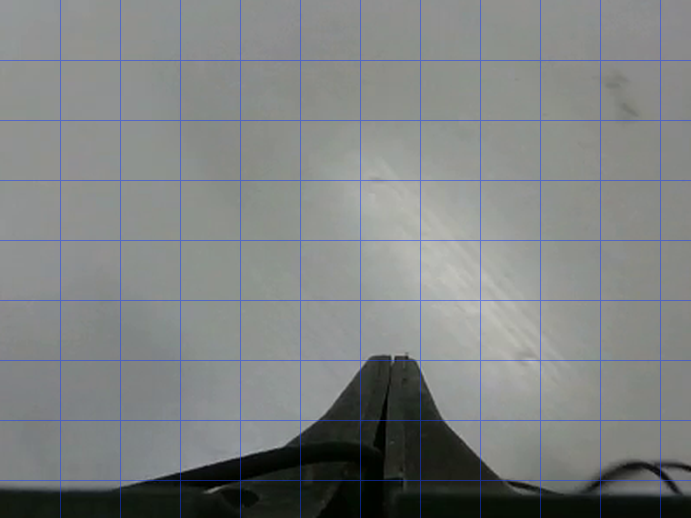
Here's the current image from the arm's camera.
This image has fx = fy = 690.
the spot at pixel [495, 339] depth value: 11 inches.
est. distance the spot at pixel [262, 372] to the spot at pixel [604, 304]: 6 inches.
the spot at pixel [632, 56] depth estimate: 11 inches.
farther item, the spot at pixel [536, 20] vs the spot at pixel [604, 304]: The spot at pixel [536, 20].
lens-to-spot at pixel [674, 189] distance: 11 inches.
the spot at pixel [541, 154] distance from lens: 12 inches.
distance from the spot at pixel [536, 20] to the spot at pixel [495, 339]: 6 inches.
